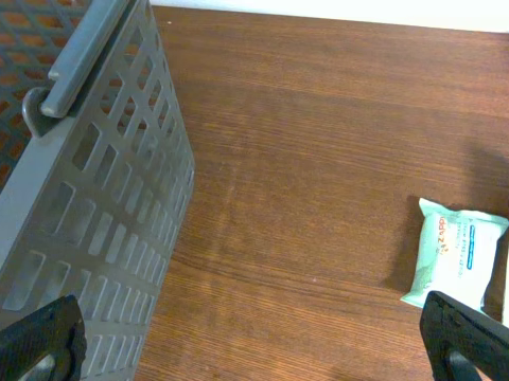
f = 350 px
Which side would I find the grey plastic basket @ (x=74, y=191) on relative to my fingers, left or right? Tell me briefly.
Left, judging by the image.

how far ahead along the gripper direction is the grey plastic basket
Tell me briefly.
Roughly 7.8 centimeters ahead of the tips.

Fingertips: closer than 10 centimeters to the teal wipes pack? Answer yes or no.
No

